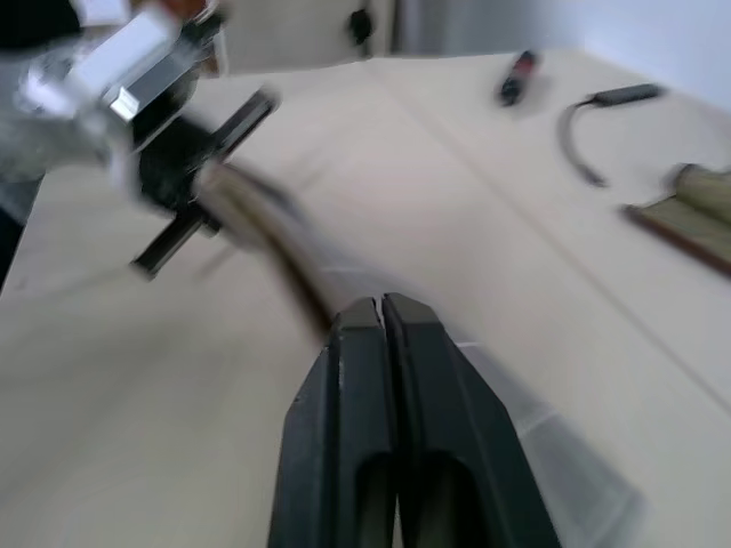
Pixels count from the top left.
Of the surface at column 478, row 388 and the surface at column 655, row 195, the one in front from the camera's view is the surface at column 478, row 388.
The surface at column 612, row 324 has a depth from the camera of 30 cm.
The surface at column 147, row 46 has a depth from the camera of 16 cm.
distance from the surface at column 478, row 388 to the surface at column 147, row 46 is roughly 17 cm
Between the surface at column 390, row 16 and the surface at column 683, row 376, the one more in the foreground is the surface at column 683, row 376.
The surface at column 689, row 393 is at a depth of 26 cm.
